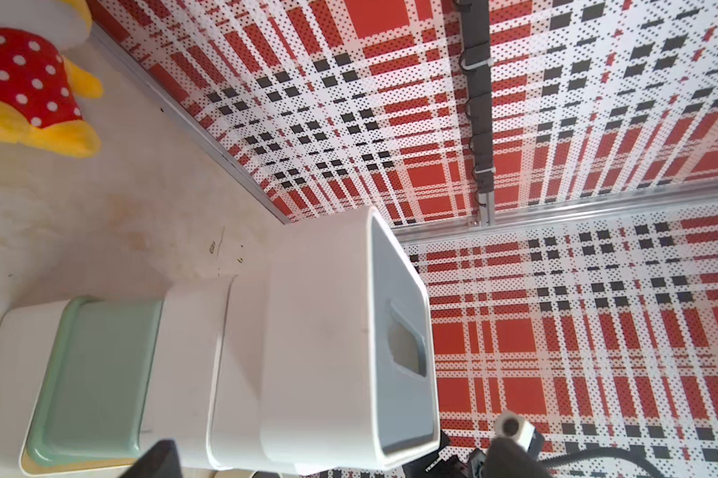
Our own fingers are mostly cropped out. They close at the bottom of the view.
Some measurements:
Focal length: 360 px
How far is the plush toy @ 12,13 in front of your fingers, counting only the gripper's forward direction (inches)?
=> 12.4 in
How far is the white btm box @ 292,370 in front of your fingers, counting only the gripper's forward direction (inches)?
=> 2.8 in
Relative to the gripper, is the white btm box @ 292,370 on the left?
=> yes
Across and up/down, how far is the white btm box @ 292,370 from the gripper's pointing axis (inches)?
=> 0.8 in to the left and 1.6 in down
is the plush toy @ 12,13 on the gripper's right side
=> no
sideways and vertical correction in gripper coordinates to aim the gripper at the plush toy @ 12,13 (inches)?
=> 11.2 in to the left and 4.8 in up
